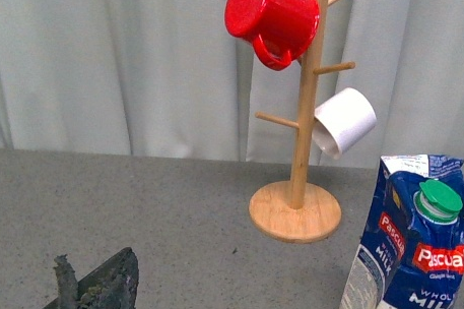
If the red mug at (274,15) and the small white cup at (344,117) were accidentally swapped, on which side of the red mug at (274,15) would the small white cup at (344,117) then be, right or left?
left
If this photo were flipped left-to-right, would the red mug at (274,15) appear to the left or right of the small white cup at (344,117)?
right
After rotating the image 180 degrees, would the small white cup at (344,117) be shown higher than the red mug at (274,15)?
yes
